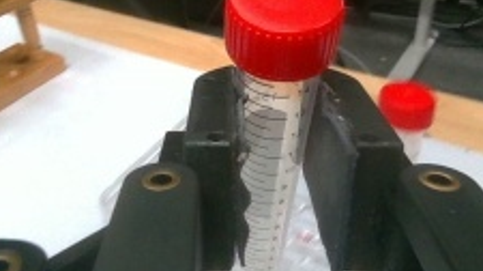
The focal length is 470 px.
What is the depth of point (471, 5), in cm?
195.3
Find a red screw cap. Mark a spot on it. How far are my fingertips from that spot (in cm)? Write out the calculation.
Where the fingertips would meet: at (263, 110), depth ≈ 11.2 cm
Red screw cap: at (286, 3), depth ≈ 6.7 cm
Ahead = object depth − fingertip depth = 6.7 − 11.2 = -4.5 cm
Right of the fingertips ≈ 0.0 cm
Down from the fingertips ≈ -1.8 cm
Distance = √(ahead² + right² + down²) = √((-4.5)² + 0.0² + (-1.8)²) = 4.8 cm
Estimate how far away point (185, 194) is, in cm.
6.6
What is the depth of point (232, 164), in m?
0.07
